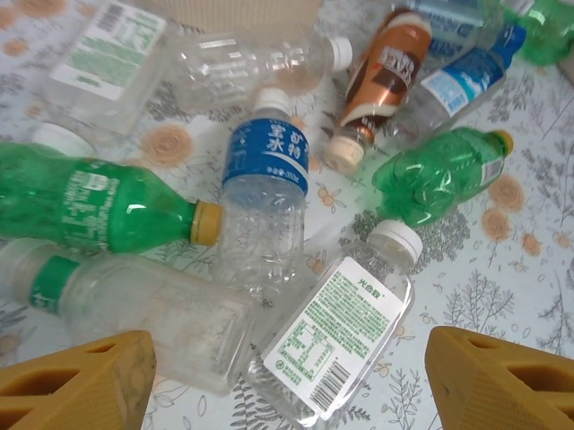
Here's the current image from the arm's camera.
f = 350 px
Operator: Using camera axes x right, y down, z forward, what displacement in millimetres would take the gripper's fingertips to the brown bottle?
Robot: [84, -155, 209]
